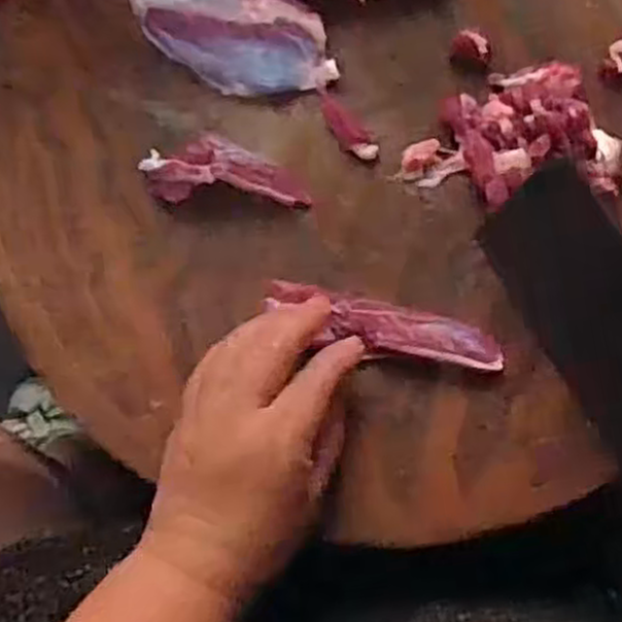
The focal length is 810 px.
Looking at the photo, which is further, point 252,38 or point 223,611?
point 252,38

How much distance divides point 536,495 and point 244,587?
6.17 inches

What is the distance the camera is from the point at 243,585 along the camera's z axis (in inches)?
14.16

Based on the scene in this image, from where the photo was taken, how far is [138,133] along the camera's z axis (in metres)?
0.472

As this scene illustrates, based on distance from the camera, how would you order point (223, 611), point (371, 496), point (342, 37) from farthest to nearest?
point (342, 37) → point (371, 496) → point (223, 611)

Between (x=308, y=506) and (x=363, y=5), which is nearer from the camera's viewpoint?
(x=308, y=506)

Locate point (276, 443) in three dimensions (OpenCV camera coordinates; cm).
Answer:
(-1.5, 5.9, 36.7)

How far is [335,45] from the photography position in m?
0.474

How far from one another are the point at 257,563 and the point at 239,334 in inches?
4.16

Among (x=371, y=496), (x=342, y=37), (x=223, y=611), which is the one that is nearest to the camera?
(x=223, y=611)

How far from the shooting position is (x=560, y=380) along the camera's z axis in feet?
1.386

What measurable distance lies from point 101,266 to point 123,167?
5.7 centimetres

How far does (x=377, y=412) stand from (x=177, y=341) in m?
0.116

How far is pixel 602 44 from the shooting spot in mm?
461

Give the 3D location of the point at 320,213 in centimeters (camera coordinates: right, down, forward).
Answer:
(0.6, -5.5, 45.5)

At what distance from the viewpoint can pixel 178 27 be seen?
0.464m

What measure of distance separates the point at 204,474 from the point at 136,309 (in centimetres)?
12.5

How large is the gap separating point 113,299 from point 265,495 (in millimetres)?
157

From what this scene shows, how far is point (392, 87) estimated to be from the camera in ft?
1.534

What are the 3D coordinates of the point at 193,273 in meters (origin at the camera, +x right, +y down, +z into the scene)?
(-0.065, -0.021, 0.459)

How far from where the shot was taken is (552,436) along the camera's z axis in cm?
41.8

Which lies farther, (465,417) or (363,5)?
(363,5)

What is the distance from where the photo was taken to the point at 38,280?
1.501 feet
